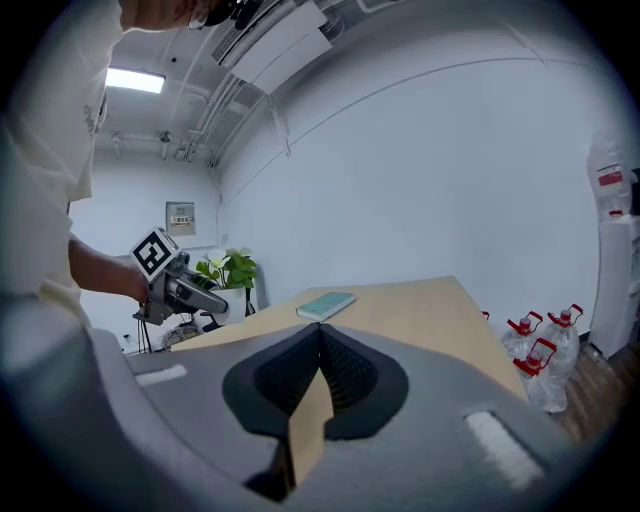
the depth at the spot at column 218, row 189? -> That's 2.22 m.
Work out how far the potted plant is from the camera's viewpoint. -> Close to 0.24 m.
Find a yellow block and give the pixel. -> I don't see any yellow block in this image.
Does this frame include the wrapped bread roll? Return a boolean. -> False
